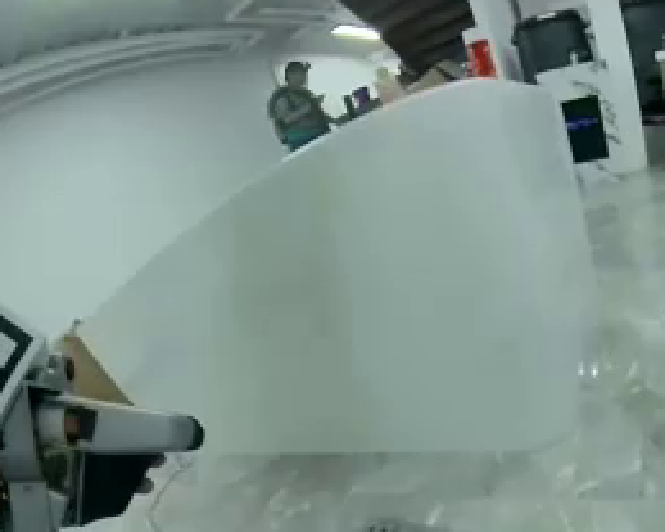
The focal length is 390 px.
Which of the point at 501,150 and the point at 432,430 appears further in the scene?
the point at 432,430

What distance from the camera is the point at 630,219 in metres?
1.453

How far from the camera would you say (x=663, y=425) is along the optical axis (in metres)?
0.435

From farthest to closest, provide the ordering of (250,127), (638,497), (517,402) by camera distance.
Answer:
1. (250,127)
2. (517,402)
3. (638,497)

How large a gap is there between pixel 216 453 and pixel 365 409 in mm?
748

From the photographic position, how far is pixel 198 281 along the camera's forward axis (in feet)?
2.723

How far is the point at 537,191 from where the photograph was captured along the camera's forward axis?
0.592 m

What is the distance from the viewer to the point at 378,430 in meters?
0.754

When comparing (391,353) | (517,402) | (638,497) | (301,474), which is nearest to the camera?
(638,497)

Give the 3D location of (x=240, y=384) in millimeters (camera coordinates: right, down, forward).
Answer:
(-223, 255, 938)

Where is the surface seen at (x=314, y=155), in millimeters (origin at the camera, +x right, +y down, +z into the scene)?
(-27, -143, 566)

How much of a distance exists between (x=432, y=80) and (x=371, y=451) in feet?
10.138

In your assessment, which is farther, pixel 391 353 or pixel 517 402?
pixel 391 353

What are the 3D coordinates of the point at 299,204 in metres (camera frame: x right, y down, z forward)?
(-0.048, -0.086, 0.612)

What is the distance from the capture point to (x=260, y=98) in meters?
5.007

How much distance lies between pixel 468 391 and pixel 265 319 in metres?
0.395

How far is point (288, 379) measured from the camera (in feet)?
2.706

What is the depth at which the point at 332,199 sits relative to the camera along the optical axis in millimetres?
576

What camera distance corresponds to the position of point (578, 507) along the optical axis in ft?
1.304

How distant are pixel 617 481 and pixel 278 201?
0.661 m

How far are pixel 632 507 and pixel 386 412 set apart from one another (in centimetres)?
48.1

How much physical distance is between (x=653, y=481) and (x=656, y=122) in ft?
10.273
